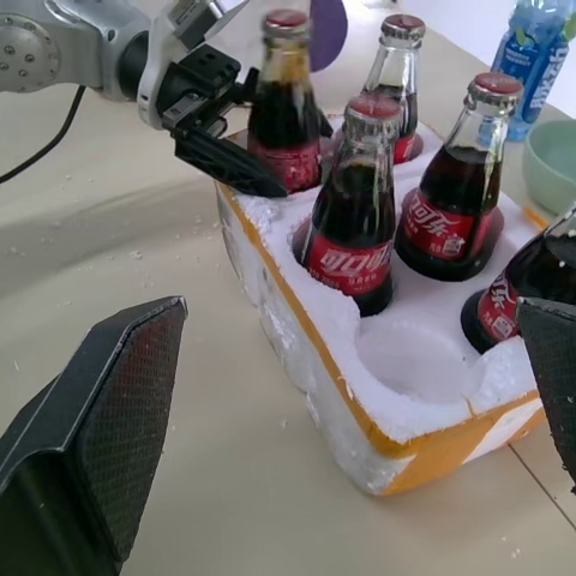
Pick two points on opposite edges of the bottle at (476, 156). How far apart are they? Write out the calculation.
Actual size ≈ 12.5 cm
Opposite edges: (427, 275), (510, 77)
Apparent size = √((510 - 427)² + (275 - 77)²) = 215 px
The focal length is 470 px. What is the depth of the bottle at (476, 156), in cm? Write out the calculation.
Depth = focal length · actual size / apparent size = 470 · 12.5 / 215 = 27.3 cm
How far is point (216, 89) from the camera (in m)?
0.303
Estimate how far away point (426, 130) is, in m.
0.379
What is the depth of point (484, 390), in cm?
22.0
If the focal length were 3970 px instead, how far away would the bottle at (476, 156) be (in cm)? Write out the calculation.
Depth = focal length · actual size / apparent size = 3970 · 12.5 / 215 = 230.8 cm
